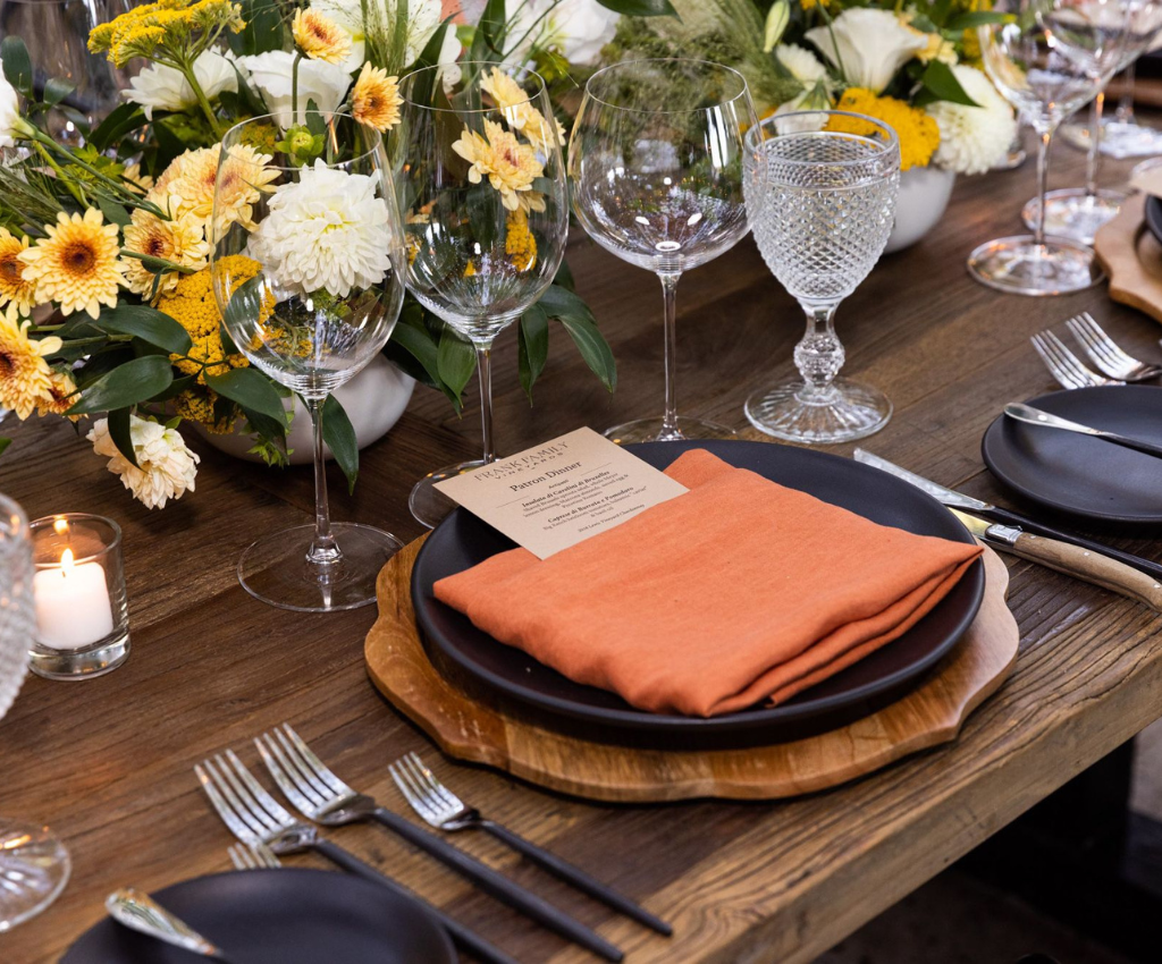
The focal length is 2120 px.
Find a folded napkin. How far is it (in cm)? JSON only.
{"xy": [714, 593], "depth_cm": 102.5}
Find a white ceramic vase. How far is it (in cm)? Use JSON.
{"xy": [356, 402], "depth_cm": 125.6}
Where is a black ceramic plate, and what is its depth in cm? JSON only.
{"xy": [769, 720], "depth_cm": 94.9}
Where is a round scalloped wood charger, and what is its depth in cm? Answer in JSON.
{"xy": [675, 764], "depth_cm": 96.2}
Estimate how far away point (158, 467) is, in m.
1.16
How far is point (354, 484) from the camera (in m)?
1.26
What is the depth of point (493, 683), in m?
0.98
